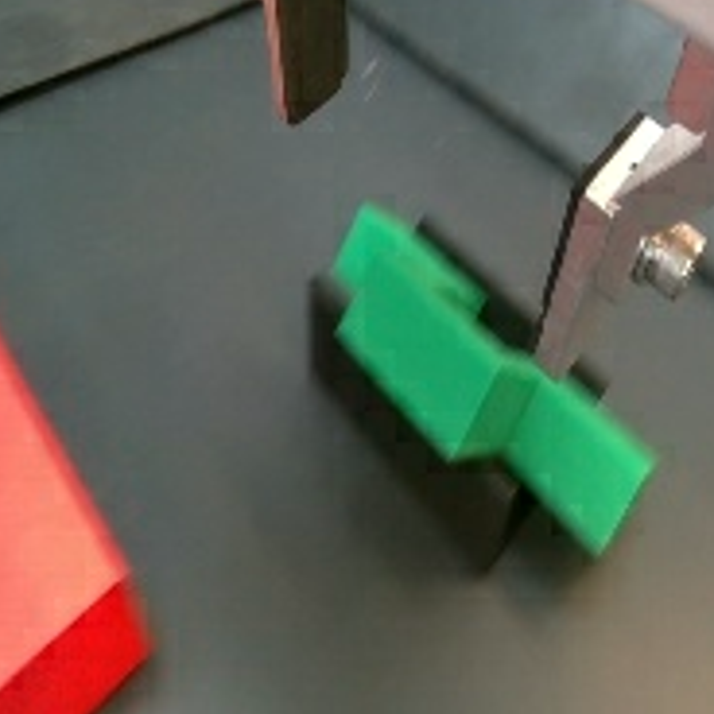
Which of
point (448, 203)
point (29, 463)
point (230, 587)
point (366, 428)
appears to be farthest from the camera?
point (448, 203)

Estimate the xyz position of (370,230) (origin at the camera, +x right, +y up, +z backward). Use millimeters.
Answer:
(7, 47, -301)

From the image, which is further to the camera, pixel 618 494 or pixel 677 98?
pixel 618 494

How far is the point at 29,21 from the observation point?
427mm

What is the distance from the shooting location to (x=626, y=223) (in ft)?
0.337

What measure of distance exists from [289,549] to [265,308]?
113mm

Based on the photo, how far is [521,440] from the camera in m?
0.257

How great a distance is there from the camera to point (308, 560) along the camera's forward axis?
271mm

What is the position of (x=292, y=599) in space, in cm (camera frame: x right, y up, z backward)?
(-2.7, -7.7, -26.1)

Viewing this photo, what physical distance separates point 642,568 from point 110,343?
0.277 metres

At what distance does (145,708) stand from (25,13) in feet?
1.217

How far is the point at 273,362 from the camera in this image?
1.069 ft

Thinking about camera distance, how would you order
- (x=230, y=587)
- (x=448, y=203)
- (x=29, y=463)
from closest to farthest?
1. (x=29, y=463)
2. (x=230, y=587)
3. (x=448, y=203)

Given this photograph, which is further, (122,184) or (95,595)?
(122,184)

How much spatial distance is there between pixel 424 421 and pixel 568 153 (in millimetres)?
275

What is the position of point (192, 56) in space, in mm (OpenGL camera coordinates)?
(-130, 179, -478)

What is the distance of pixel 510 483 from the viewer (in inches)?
9.38

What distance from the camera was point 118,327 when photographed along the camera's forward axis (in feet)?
1.085

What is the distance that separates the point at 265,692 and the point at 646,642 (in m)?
0.161

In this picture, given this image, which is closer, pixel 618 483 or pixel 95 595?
pixel 95 595

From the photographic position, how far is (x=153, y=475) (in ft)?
0.940

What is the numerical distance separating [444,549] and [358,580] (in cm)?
4.0

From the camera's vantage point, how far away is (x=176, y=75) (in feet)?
1.517
